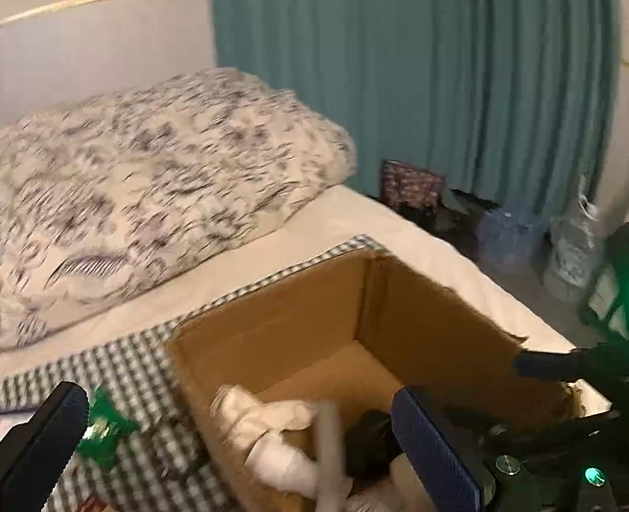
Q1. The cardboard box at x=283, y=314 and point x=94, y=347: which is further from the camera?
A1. Point x=94, y=347.

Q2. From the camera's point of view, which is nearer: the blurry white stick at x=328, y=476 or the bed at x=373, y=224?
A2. The blurry white stick.

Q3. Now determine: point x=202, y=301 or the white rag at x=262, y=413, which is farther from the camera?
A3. Point x=202, y=301.

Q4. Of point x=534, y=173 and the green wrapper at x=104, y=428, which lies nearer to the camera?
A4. The green wrapper at x=104, y=428.

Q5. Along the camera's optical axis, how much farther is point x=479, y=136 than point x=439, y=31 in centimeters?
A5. 38.9 cm.

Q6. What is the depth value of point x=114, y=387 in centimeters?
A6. 38.8 cm.

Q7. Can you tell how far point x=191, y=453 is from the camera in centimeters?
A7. 32.9 cm.

